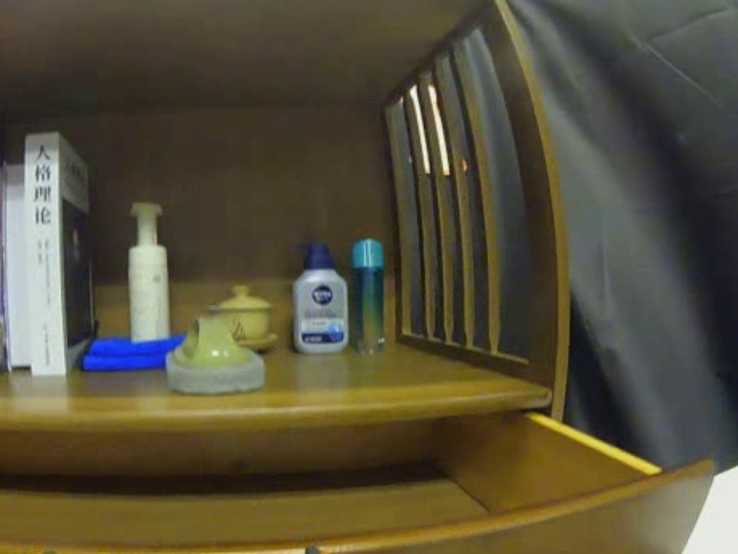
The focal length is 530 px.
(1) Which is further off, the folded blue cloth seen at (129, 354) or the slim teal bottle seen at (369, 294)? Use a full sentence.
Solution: In this photo, of the folded blue cloth seen at (129, 354) and the slim teal bottle seen at (369, 294), the more distant one is the slim teal bottle.
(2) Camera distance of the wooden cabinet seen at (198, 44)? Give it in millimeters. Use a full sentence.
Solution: Relative to the camera, the wooden cabinet seen at (198, 44) sits at a depth of 472 mm.
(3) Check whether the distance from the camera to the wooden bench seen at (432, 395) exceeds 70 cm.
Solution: no
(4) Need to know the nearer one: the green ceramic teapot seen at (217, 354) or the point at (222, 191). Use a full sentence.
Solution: Looking at the green ceramic teapot seen at (217, 354) and the point at (222, 191), what sits nearer the lens is the green ceramic teapot seen at (217, 354).
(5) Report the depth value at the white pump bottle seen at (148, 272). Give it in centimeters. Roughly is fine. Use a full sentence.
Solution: The distance between the lens and the white pump bottle seen at (148, 272) is 53 cm.
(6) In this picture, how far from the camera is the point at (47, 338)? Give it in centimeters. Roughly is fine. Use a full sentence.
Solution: The camera is separated from the point at (47, 338) by 41 cm.
